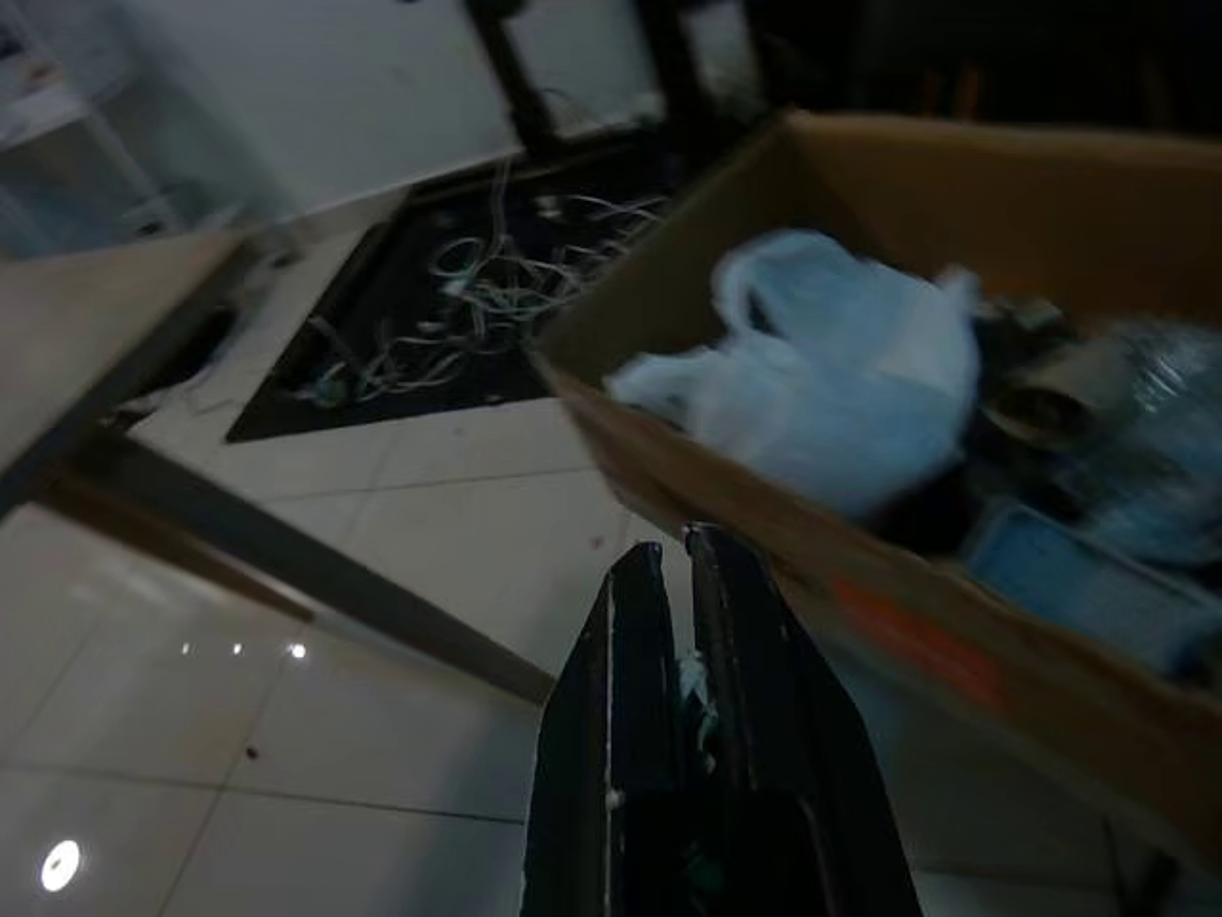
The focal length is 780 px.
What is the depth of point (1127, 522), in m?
0.405
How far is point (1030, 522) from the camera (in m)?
0.425
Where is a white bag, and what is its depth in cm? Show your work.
Pixel: (842, 400)
Edges: (716, 299), (964, 423)
Size in pixels = √((964 - 716)² + (423 - 299)²) = 277 px
True size ≈ 17.5 cm
Distance = focal length · true size / size in pixels = 780 · 17.5 / 277 = 49.3 cm
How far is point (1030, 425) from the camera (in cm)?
45.1
